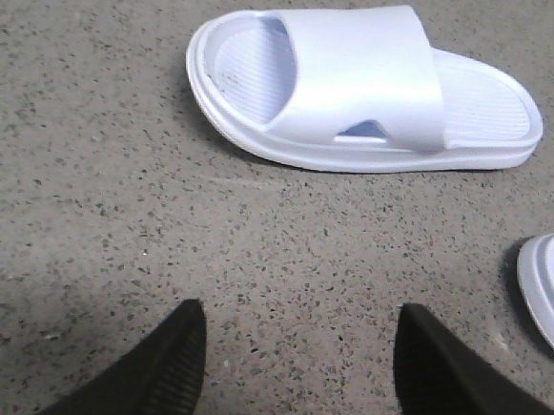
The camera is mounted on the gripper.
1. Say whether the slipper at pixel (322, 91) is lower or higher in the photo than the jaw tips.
higher
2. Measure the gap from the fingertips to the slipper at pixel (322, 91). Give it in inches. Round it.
about 5 inches
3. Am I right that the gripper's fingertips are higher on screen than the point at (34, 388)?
yes
